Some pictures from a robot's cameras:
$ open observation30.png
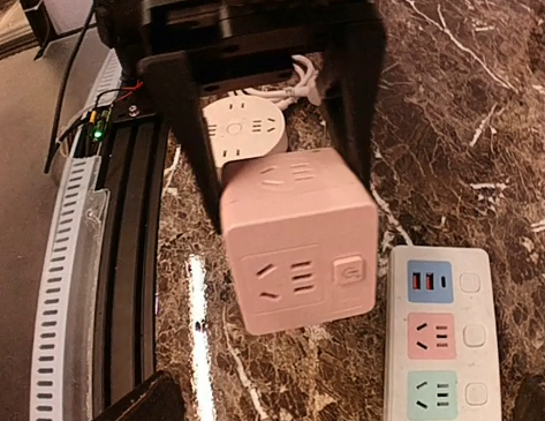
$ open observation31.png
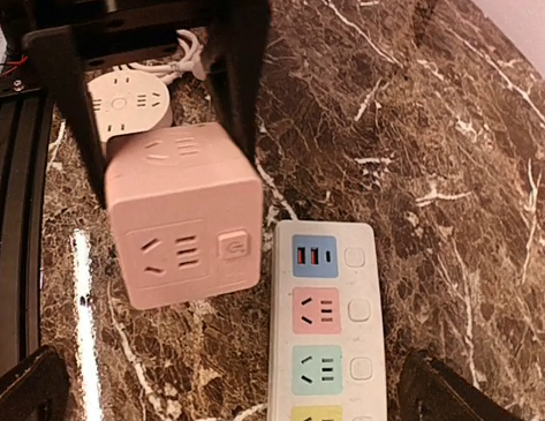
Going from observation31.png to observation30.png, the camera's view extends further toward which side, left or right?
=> left
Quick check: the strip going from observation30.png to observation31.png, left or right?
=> left
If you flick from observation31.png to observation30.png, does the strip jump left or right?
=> right
